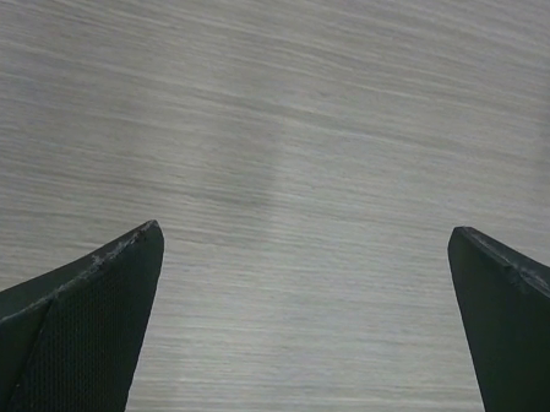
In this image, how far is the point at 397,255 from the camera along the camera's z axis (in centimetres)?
35.8

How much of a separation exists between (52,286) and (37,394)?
21mm

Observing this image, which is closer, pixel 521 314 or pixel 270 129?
pixel 521 314

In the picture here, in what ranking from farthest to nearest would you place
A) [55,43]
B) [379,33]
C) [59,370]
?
[379,33], [55,43], [59,370]

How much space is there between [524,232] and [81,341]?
37.0 cm

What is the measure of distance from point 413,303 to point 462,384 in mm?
82

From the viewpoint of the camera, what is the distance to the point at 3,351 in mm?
78

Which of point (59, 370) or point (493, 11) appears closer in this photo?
point (59, 370)

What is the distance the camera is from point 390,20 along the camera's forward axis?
34.4 cm

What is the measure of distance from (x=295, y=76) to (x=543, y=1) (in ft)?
0.738

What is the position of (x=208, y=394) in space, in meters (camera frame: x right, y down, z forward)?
(-0.044, 0.127, 0.338)

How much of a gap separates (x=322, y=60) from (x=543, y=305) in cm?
27.8

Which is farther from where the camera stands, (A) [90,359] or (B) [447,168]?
(B) [447,168]

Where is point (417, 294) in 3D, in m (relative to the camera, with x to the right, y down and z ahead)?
(0.109, 0.068, 0.364)

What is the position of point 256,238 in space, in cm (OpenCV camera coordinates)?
(-1.2, 2.2, 33.6)

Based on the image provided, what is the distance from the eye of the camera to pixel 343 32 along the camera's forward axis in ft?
1.109

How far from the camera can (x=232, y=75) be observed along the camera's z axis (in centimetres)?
32.5

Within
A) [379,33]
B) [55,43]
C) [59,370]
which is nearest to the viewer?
[59,370]

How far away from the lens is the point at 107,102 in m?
0.311

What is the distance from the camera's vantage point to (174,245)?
1.069 feet

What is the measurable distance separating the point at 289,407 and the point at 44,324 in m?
0.293

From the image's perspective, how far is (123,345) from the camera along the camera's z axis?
123 millimetres

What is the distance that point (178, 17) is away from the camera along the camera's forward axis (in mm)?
315
